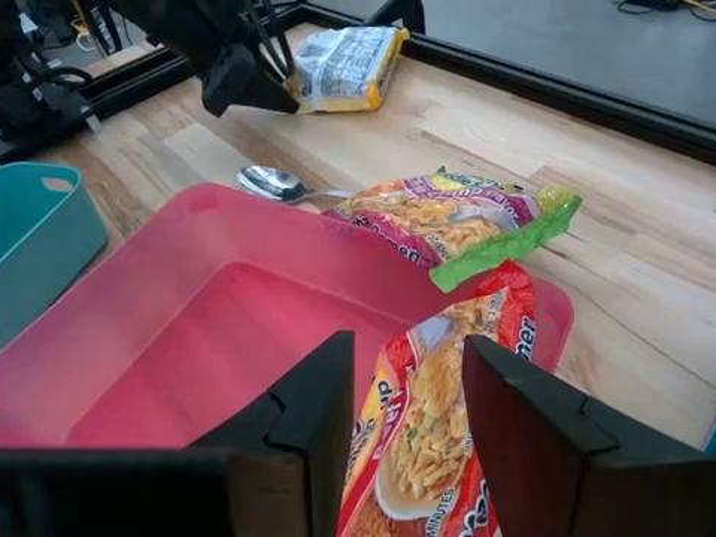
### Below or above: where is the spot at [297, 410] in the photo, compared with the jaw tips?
Below.

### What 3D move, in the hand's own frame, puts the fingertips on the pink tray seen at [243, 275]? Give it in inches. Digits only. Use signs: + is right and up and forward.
[-4.0, -2.9, 9.4]

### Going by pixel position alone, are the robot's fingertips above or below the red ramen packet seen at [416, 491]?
Above.

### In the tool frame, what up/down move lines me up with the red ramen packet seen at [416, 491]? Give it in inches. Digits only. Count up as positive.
-2.5

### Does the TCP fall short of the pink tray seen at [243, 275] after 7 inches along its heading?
Yes.

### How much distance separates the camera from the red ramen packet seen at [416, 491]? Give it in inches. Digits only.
6.0

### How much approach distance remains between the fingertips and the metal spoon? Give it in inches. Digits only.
11.8

